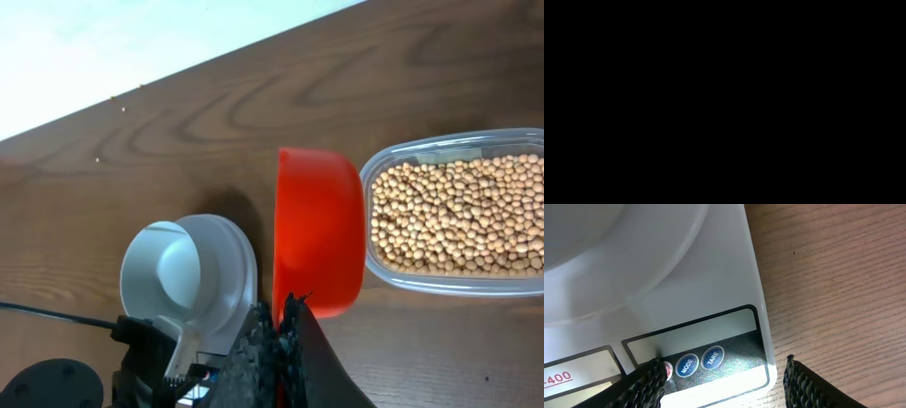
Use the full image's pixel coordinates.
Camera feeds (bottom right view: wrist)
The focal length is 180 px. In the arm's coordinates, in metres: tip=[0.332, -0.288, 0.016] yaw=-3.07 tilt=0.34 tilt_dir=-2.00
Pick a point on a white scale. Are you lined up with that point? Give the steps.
White scale: pixel (730, 277)
Where the gripper would land: (722, 365)
Error right in the image ~ 0.002 m
Error up in the image ~ 0.048 m
Image right, in the arm's axes = (cos(yaw), sin(yaw)) = (cos(-3.07), sin(-3.07)) = (-0.997, -0.072)
Image up, in the arm's axes = (-sin(yaw), cos(yaw)) = (0.072, -0.997)
Move = error right * image right + error up * image up = 0.002 * (-0.997, -0.072) + 0.048 * (0.072, -0.997) = (0.001, -0.048) m
New position = tip + move = (0.332, -0.288) + (0.001, -0.048) = (0.333, -0.336) m
Length of the move = sqrt(0.001**2 + (-0.048)**2) = 0.048 m
Lined up (within 0.02 m)? 0.048 >= 0.02, so no
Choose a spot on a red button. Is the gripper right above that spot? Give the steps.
Red button: pixel (668, 369)
Where the gripper would land: (722, 365)
Error right in the image ~ -0.029 m
Error up in the image ~ 0.000 m
Image right, in the arm's axes = (cos(yaw), sin(yaw)) = (cos(-3.07), sin(-3.07)) = (-0.997, -0.072)
Image up, in the arm's axes = (-sin(yaw), cos(yaw)) = (0.072, -0.997)
Move = error right * image right + error up * image up = -0.029 * (-0.997, -0.072) + 0.000 * (0.072, -0.997) = (0.029, 0.002) m
New position = tip + move = (0.332, -0.288) + (0.029, 0.002) = (0.361, -0.286) m
Length of the move = sqrt(0.029**2 + 0.002**2) = 0.029 m
Lined up (within 0.02 m)? 0.029 >= 0.02, so no
